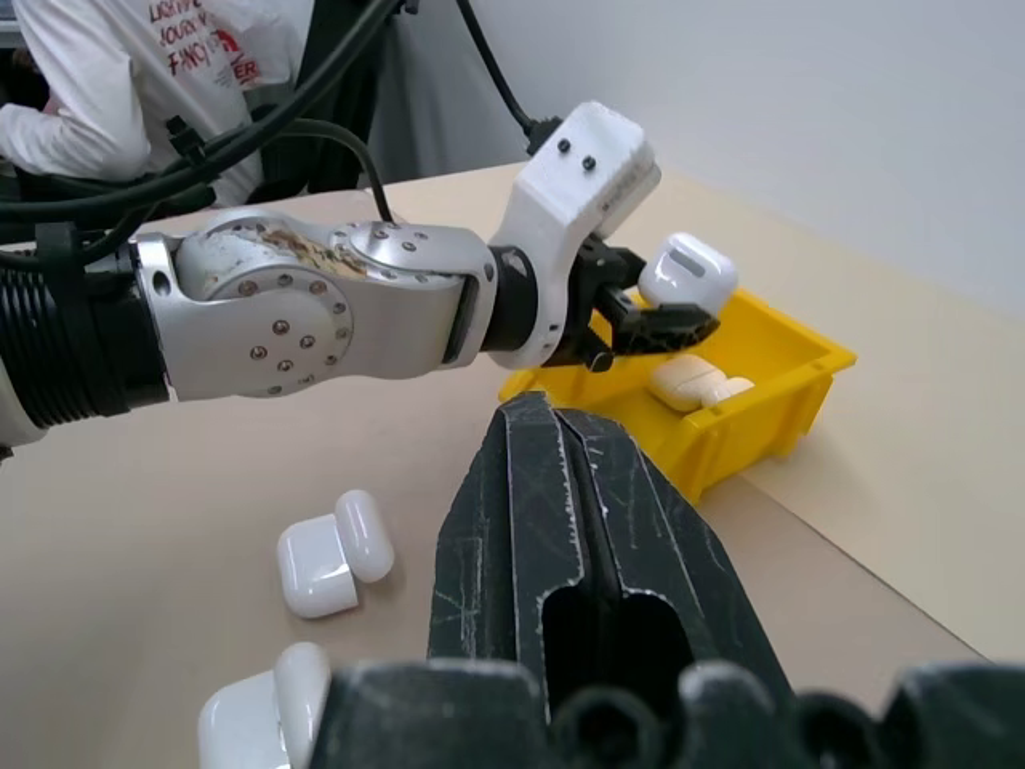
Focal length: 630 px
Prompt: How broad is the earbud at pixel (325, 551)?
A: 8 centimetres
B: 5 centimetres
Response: B

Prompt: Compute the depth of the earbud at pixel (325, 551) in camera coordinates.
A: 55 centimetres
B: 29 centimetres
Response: B

